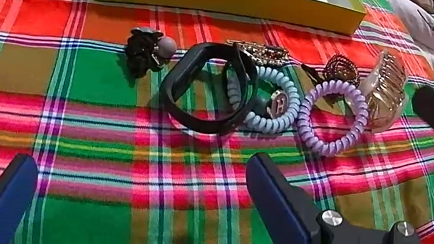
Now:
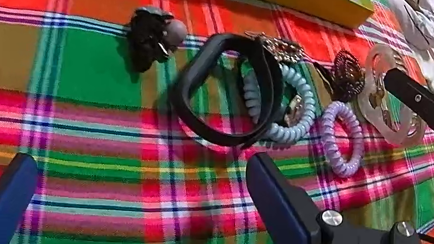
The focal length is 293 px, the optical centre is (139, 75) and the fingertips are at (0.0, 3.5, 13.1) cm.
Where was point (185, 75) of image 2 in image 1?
[169, 77]
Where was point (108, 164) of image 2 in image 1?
[106, 147]
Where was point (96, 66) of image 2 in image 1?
[101, 76]
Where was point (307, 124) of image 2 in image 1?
[292, 116]
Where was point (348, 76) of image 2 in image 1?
[340, 75]
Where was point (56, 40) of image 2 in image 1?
[70, 58]
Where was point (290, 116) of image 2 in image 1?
[272, 109]
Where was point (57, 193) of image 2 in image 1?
[63, 167]
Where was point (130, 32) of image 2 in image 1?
[126, 48]
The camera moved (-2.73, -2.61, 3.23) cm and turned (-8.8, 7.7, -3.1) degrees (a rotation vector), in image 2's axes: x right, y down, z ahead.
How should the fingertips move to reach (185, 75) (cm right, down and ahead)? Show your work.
Same point in image 1: (169, 77)
Lens distortion: small
Corrected for the turn = (169, 77) rotated by (8.8, -7.7, 3.1) degrees = (131, 32)
Disparity in x = 131 - 185 = -54 px
Pixels from centre = 131 - 139 = -8 px
Depth = (focal length * move right - pixels from centre * move ahead) / disparity = (293 * (-2.73) - (-8) * 3.23) / (-54) = (-799.89 - (-25.84)) / (-54) = -774.05 / (-54) = 14.3 cm
Right of the camera = (x - centre x) * depth / focal length = (185 - 139) * 14.3 / 293 = 2.2 cm
Down from the camera = (y - centre y) * depth / focal length = (75 - 75) * 14.3 / 293 = 0.0 cm
From the fingertips = (right, down, depth) - fingertips = (2.2, 0.0, 14.3) - (0.0, 3.5, 13.1) = (2.2, -3.5, 1.2) cm
Would the fingertips close on that exact spot? no
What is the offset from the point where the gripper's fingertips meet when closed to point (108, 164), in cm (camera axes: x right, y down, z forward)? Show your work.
Same point in image 1: (106, 147)
Lens distortion: small
Corrected for the turn = (106, 147) rotated by (8.8, -7.7, 3.1) degrees = (64, 99)
Disparity in y = 99 - 164 = -65 px
Pixels from centre = 99 - 75 = 24 px
Depth = (focal length * move down - pixels from centre * move ahead) / disparity = (293 * (-2.61) - 24 * 3.23) / (-65) = (-764.73 - 77.52) / (-65) = -842.25 / (-65) = 13.0 cm
Right of the camera ~ -1.4 cm
Down from the camera ~ 4.1 cm
From the fingertips = (right, down, depth) - fingertips = (-1.4, 4.1, 13.0) - (0.0, 3.5, 13.1) = (-1.4, 0.6, -0.1) cm
Would the fingertips close on that exact spot? yes
